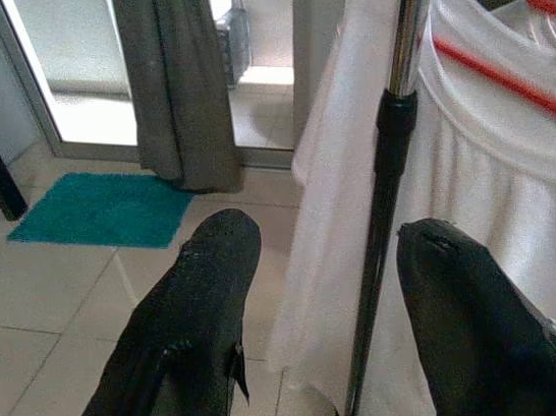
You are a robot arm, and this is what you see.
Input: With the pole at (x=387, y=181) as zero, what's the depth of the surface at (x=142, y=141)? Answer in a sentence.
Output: The difference in camera distance, the surface at (x=142, y=141) minus the pole at (x=387, y=181), is 33.7 inches.
